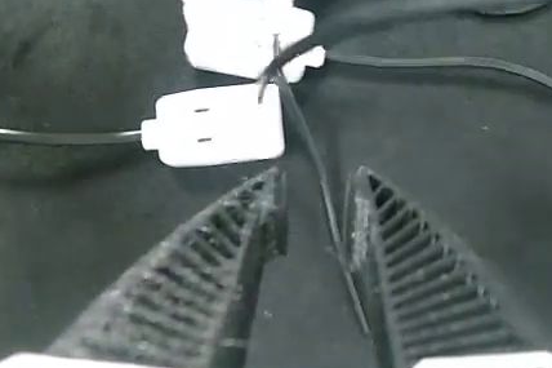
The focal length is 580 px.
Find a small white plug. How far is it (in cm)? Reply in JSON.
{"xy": [207, 127], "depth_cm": 22.9}
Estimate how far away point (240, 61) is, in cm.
24.2
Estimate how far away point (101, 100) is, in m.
0.250
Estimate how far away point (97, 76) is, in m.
0.252
